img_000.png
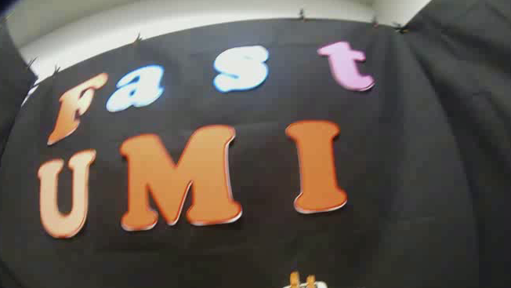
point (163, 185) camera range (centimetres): 68.9
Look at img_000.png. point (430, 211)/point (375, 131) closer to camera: point (430, 211)
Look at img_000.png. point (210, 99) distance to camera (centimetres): 82.4
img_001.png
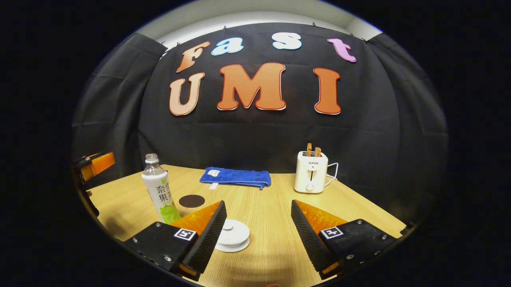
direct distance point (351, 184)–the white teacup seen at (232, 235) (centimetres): 71.7
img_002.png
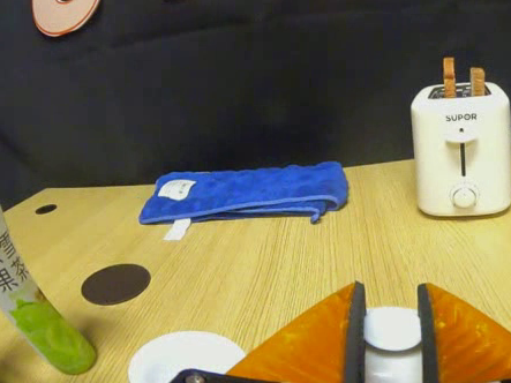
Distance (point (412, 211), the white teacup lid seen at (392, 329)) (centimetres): 36.5
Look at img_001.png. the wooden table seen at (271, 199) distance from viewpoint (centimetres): 41.1
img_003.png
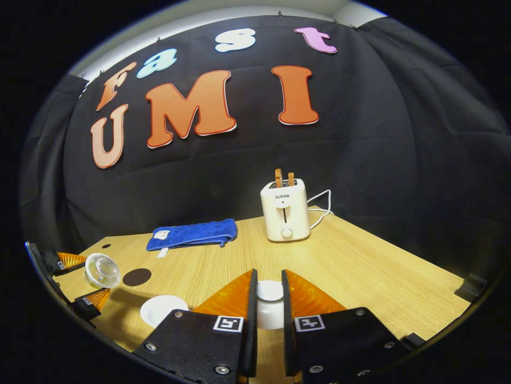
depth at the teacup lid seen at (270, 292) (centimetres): 10.9
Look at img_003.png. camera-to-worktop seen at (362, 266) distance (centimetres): 24.5
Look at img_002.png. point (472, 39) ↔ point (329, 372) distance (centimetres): 60.8
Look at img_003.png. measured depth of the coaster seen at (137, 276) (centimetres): 31.5
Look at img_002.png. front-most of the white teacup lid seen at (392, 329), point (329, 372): point (329, 372)
